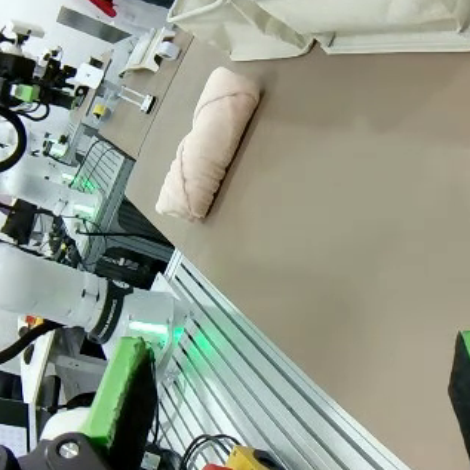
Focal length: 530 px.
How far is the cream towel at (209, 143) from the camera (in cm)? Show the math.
Actual size ≈ 20.9 cm
Edge pixels: (177, 217), (239, 76)
Size in the image = √((239 − 177)² + (217 − 76)²) = 154 px
Distance from the camera = focal length × actual size / size in the image = 530 × 20.9 / 154 = 71.9 cm
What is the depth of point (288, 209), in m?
0.574
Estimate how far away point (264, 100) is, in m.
0.721
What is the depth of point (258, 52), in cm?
75.6
